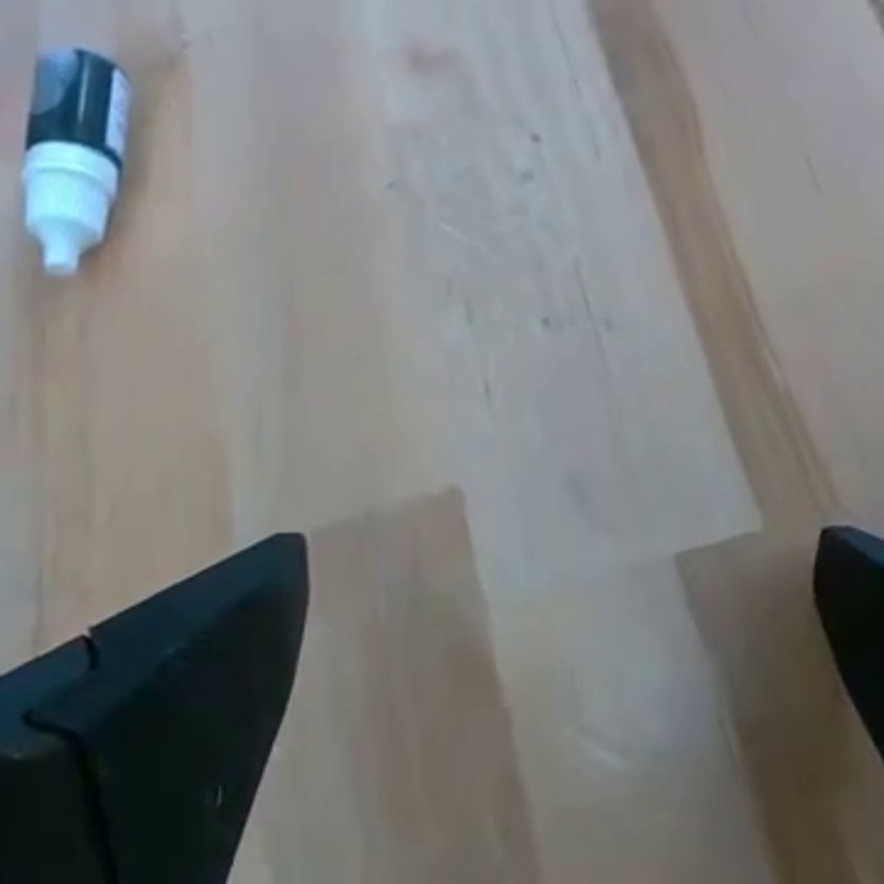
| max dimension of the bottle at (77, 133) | 2.0 in |
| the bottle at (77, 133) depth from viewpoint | 6.5 in |
